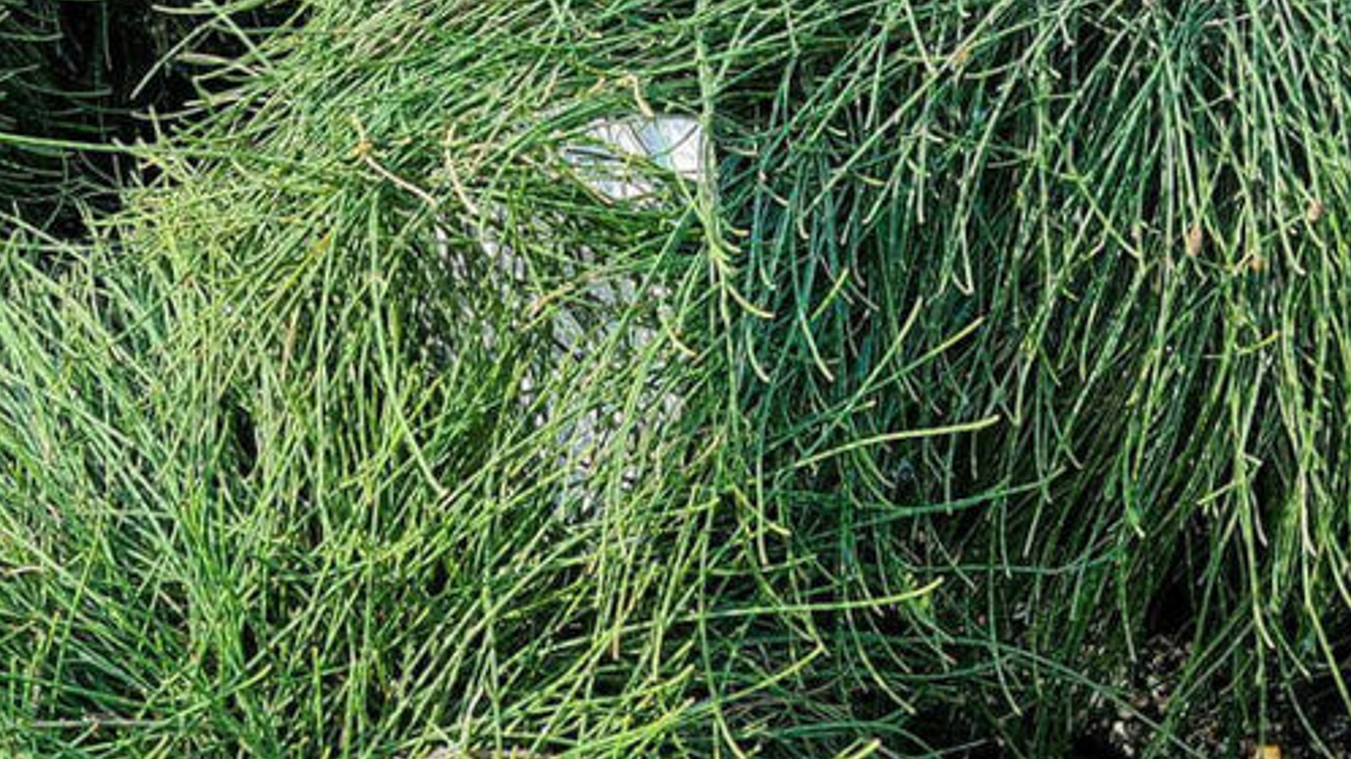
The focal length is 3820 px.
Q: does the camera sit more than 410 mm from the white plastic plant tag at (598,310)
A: Yes.
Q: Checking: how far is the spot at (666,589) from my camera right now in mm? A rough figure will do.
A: 900 mm.
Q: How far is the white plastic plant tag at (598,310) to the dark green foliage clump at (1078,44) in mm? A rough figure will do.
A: 150 mm.
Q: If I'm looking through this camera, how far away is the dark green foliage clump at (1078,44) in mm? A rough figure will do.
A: 994 mm.
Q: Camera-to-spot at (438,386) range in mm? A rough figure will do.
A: 938 mm.
